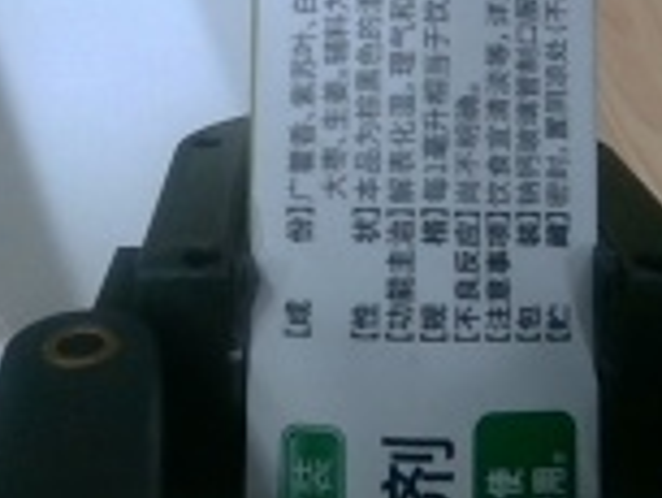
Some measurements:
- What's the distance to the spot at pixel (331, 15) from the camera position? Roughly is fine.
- 82 mm
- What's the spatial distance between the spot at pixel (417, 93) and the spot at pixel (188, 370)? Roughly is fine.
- 31 mm
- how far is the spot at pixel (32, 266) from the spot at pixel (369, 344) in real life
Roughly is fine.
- 264 mm
